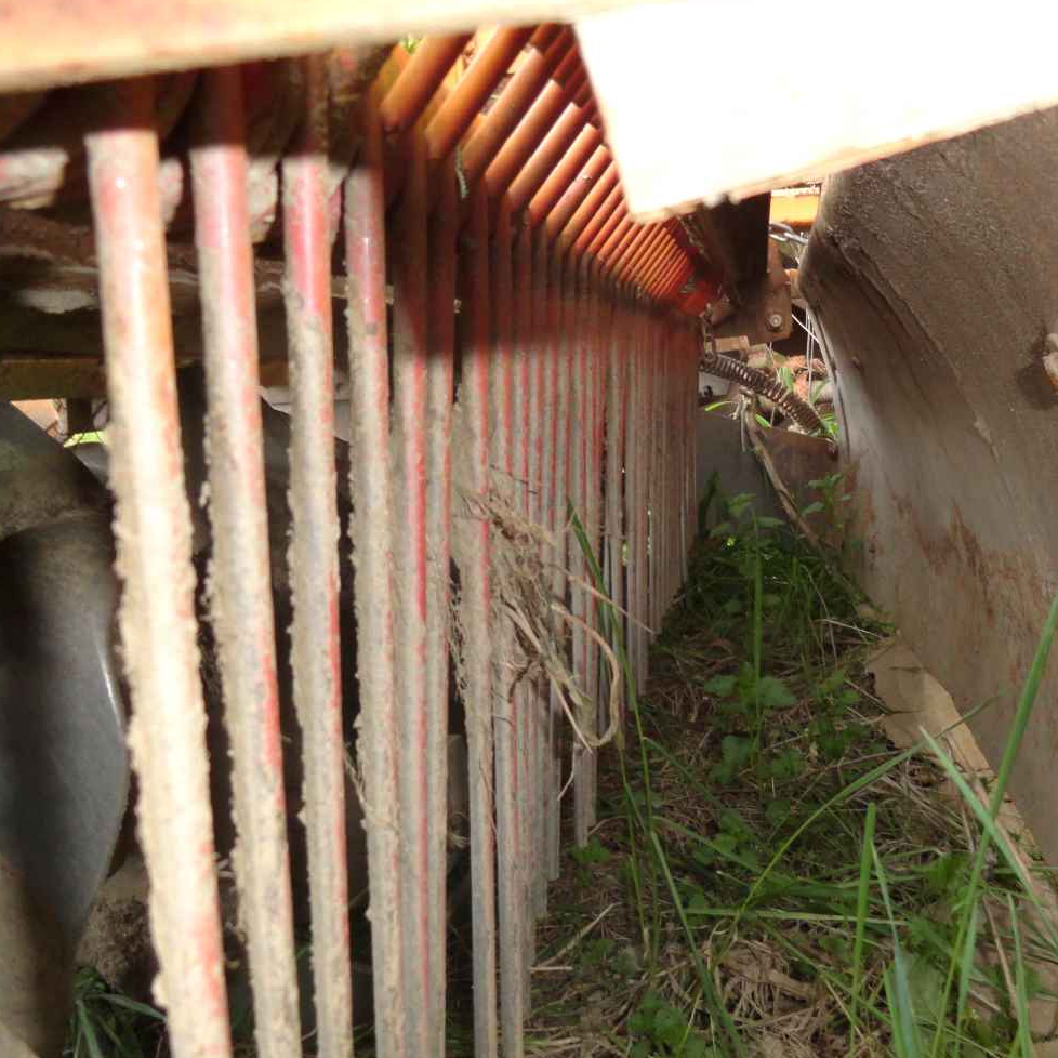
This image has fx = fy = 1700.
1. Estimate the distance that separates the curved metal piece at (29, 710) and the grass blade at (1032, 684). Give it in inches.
23.3 inches
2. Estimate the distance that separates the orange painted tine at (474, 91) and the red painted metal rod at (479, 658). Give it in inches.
12.5 inches
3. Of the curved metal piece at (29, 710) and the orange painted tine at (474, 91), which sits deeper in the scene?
the curved metal piece
